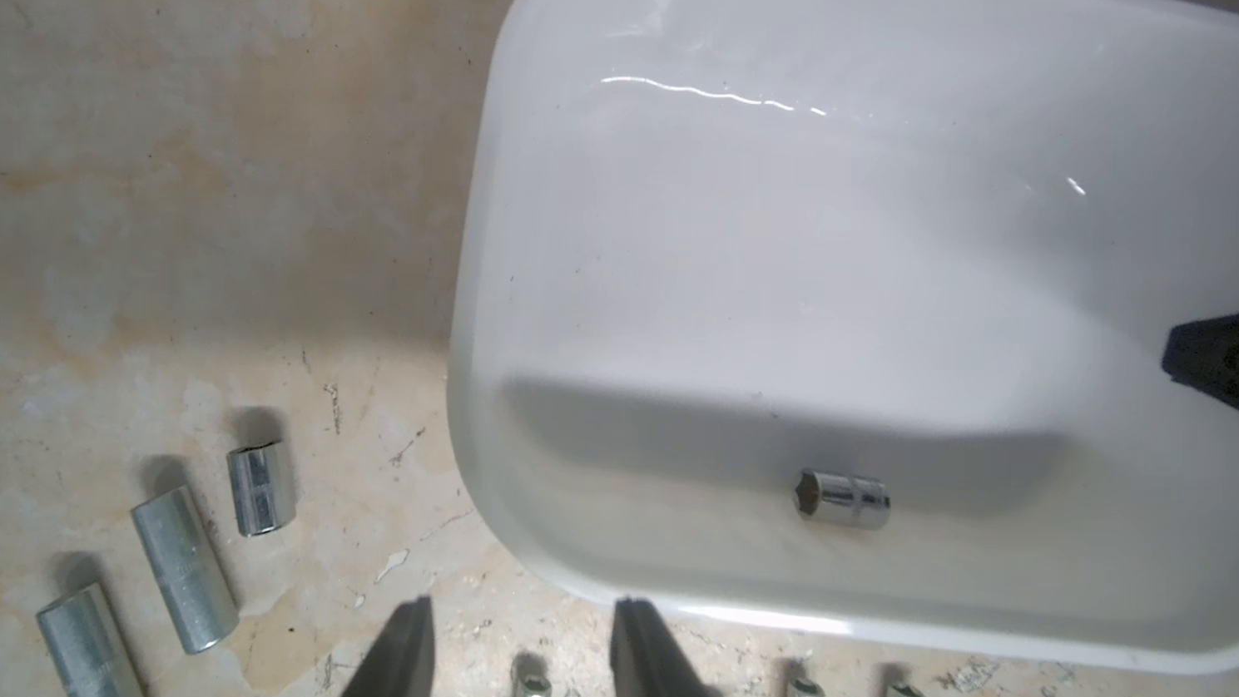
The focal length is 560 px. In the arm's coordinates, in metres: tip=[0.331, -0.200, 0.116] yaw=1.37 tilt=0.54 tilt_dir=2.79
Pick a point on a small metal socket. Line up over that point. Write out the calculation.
Small metal socket: at (84, 640)
Going straight down, the gripper lands at: (513, 485)
Error right in the image ≈ -0.135 m
Error up in the image ≈ -0.040 m
Image right, in the arm's axes = (cos(yaw), sin(yaw)) = (cos(1.37), sin(1.37)) = (0.199, 0.980)
Image up, in the arm's axes = (-sin(yaw), cos(yaw)) = (-0.980, 0.199)
Move = error right · image right + error up · image up = -0.135 · (0.199, 0.980) + (-0.040) · (-0.980, 0.199) = (0.012, -0.140) m
Target = tip + move = (0.331, -0.200) + (0.012, -0.140) = (0.343, -0.340) m
Distance to move = √(0.012² + (-0.140)²) = 0.141 m
Lined up before moving (within 0.02 m)? 0.141 ≥ 0.02, so no
